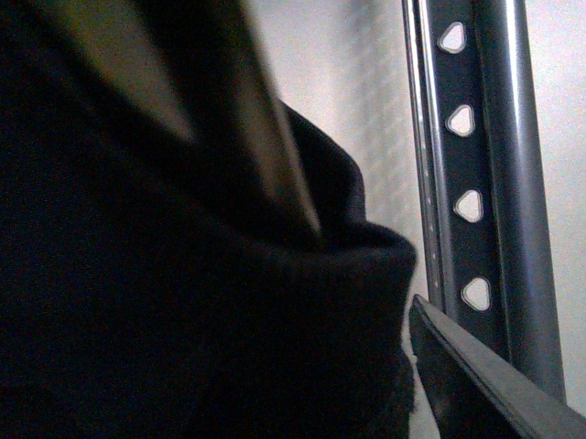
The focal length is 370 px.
the surface at column 190, row 406 distance from viewpoint: 6.5 cm
camera range to the surface at column 449, row 348: 7.6 cm
distance between the surface at column 443, row 163 and the surface at column 484, row 244: 5.4 cm
est. distance the surface at column 450, row 71 to the surface at column 449, row 348: 19.6 cm
